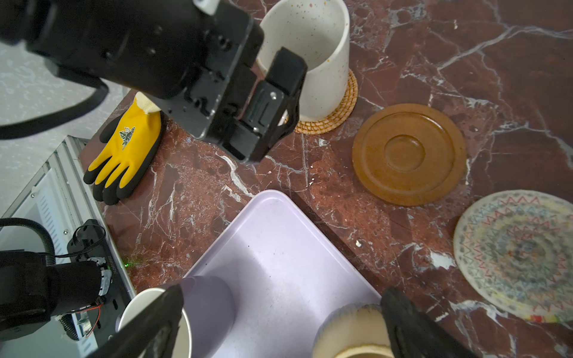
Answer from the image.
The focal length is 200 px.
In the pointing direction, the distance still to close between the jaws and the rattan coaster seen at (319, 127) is 0.202 metres.
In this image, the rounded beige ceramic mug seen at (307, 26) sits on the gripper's right.
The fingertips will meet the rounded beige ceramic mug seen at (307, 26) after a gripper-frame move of 0.029 metres right, 0.131 metres up and 0.207 metres forward.
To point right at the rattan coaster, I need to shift 0.050 metres right and 0.028 metres up.
